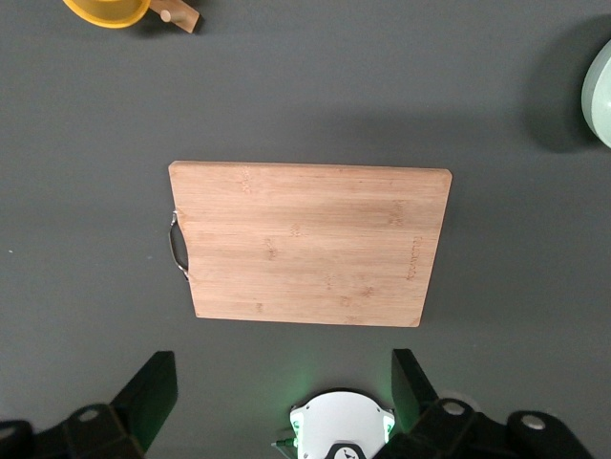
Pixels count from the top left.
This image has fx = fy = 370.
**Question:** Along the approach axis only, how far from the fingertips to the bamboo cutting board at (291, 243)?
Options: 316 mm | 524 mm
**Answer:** 316 mm

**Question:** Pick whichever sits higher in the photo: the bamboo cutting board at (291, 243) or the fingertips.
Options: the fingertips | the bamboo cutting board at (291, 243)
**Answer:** the bamboo cutting board at (291, 243)

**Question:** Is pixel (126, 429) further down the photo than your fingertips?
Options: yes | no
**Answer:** yes

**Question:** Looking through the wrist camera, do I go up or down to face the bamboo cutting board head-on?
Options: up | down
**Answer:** up

